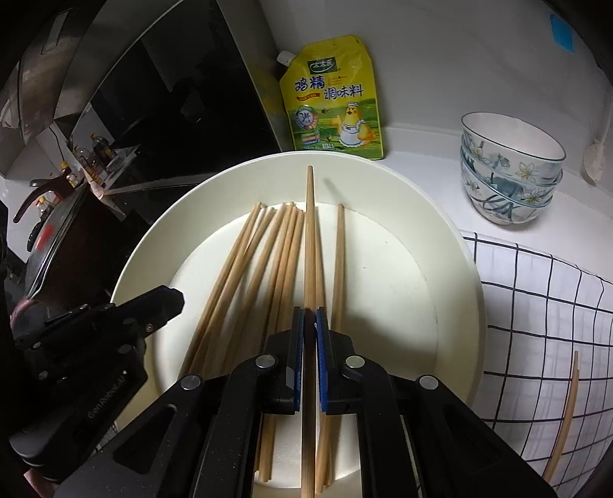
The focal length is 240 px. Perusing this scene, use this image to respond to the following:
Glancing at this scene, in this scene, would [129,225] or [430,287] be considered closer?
[430,287]

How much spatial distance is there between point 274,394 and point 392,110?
0.328 m

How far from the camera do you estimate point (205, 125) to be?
275 millimetres

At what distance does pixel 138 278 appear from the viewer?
0.195 meters

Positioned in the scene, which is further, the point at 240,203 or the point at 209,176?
the point at 209,176

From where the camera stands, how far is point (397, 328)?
6.07 inches

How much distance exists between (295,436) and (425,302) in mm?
133

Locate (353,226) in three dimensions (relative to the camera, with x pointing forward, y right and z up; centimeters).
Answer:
(20.9, 4.1, 3.2)

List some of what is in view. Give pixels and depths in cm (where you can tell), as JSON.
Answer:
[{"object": "white bench", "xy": [421, 160], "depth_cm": 27.4}, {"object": "yellow seasoning pouch", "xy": [332, 100], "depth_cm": 25.0}, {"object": "checked cloth", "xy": [536, 290]}]

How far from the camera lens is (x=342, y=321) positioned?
0.167 metres

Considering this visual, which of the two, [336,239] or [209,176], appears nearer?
[336,239]

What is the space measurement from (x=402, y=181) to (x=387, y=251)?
2.39 inches

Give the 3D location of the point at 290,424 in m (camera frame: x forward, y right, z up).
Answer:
(0.133, -0.012, -0.112)

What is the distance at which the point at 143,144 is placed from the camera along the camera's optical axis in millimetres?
348

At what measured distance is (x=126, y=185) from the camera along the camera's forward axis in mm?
571

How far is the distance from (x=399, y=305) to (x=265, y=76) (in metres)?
0.291

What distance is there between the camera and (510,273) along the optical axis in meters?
0.157

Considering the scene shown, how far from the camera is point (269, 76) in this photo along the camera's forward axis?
0.225m
